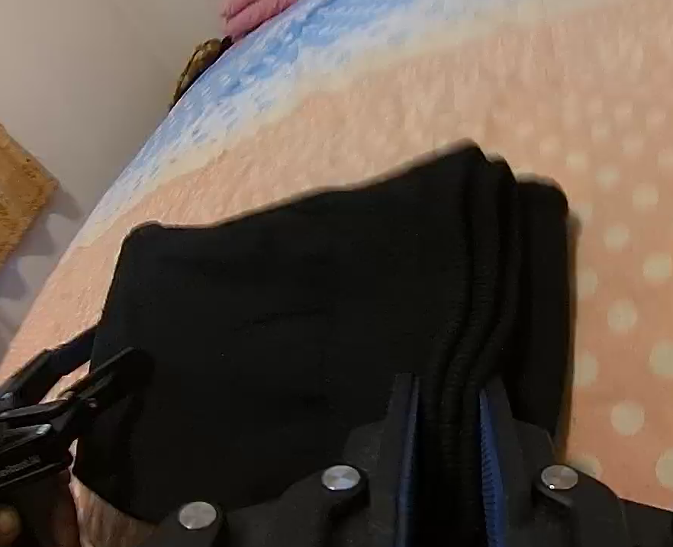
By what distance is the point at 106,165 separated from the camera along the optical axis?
1.923 metres

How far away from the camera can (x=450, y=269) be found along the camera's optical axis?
13.4cm

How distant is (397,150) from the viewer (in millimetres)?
262

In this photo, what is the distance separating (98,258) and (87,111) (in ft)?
5.238

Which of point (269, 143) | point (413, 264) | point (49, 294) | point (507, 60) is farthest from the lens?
point (49, 294)

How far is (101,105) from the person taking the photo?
1915 mm

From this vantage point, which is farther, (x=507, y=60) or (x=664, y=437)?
(x=507, y=60)

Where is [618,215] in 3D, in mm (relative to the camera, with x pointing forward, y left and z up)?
(133, -91, 19)

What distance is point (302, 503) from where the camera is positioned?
0.234 feet

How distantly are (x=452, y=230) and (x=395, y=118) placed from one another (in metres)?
0.189

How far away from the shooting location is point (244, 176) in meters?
0.417

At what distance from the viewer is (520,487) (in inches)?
2.74

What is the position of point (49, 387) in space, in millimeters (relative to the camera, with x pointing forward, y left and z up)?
(266, 196, -74)

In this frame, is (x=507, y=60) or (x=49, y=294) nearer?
(x=507, y=60)

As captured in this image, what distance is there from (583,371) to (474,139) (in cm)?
14.2

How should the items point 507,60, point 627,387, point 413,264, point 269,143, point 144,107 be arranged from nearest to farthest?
point 627,387
point 413,264
point 507,60
point 269,143
point 144,107

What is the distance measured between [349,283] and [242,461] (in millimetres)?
78

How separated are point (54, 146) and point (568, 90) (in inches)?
81.77

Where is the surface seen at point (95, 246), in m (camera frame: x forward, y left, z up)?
(0.735, 0.421, 0.043)

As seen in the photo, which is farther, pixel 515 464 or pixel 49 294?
pixel 49 294

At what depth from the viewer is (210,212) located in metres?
0.417

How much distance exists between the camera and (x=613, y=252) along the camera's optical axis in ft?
0.413

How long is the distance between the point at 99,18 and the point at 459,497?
100.89 inches
